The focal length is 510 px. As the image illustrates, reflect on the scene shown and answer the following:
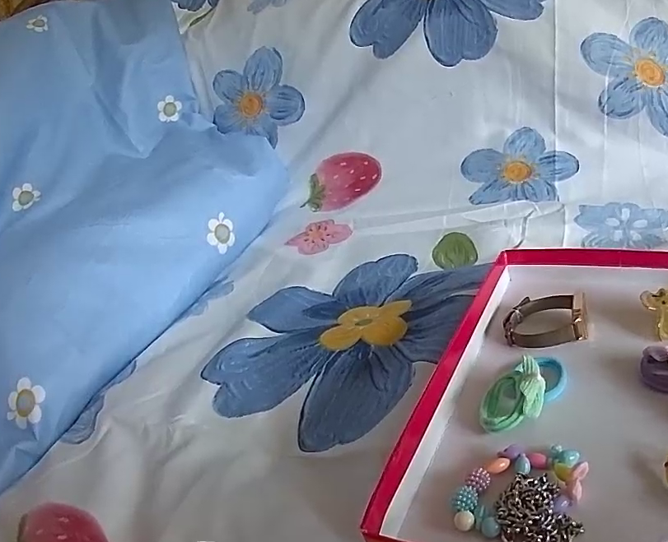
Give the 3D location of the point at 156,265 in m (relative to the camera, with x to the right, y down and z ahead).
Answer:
(-0.204, -0.015, 0.560)

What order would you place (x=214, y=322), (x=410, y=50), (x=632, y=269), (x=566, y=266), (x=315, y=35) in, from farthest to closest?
(x=315, y=35)
(x=410, y=50)
(x=214, y=322)
(x=566, y=266)
(x=632, y=269)

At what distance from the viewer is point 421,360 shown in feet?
1.17

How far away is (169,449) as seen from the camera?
349 millimetres

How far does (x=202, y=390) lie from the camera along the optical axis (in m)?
0.41

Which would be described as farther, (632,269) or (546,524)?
(632,269)

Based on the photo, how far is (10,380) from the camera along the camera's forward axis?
415mm

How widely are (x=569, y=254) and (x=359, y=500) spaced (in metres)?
0.26

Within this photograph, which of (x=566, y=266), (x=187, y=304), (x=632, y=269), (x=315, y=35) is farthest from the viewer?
(x=315, y=35)

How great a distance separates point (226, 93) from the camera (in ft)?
2.59

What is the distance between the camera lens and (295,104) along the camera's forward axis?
29.39 inches

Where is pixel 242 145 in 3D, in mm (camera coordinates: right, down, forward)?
(-142, -195, 752)

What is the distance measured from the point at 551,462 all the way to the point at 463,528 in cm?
5.8

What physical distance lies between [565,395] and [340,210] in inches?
18.60

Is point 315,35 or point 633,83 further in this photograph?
point 315,35

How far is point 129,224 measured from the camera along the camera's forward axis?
22.38 inches

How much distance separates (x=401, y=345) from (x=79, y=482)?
279 millimetres

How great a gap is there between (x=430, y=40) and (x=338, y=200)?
0.26 meters

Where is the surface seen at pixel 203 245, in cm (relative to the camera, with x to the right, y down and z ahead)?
(-16.1, -3.7, 61.3)

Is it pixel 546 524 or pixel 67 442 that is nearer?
pixel 546 524

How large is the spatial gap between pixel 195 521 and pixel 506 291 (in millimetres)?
288

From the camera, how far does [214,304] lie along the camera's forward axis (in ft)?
1.88

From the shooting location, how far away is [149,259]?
21.96 inches
